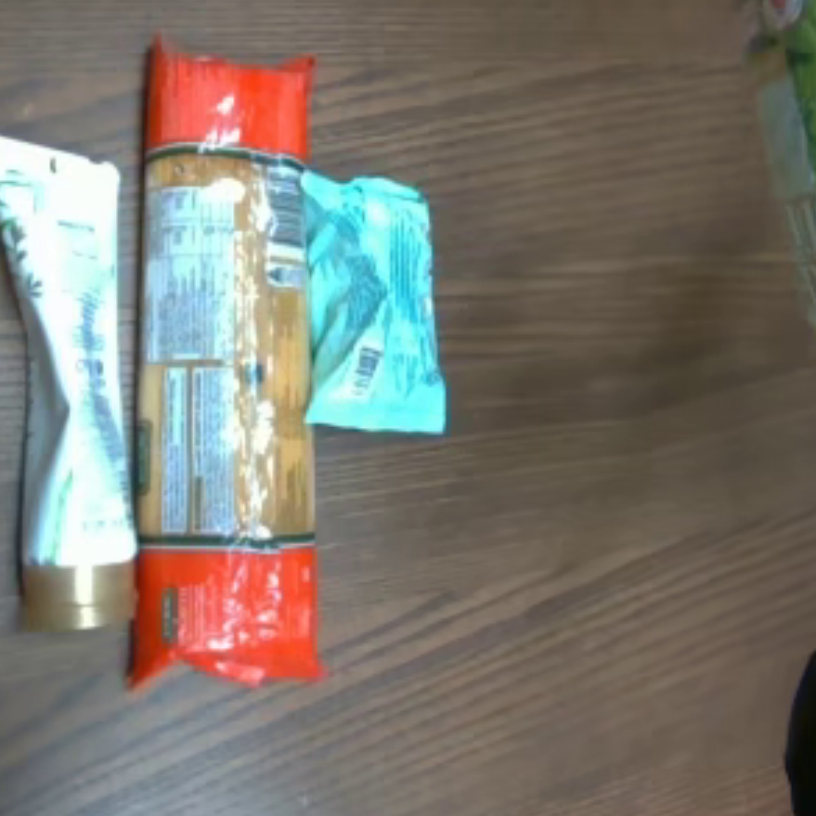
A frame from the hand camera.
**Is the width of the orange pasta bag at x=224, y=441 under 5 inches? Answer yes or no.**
Yes

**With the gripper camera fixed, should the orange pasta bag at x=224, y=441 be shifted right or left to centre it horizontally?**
Right

